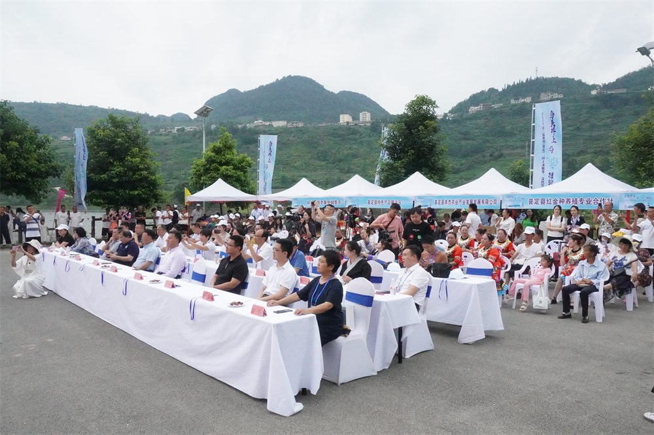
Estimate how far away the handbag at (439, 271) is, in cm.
575.0
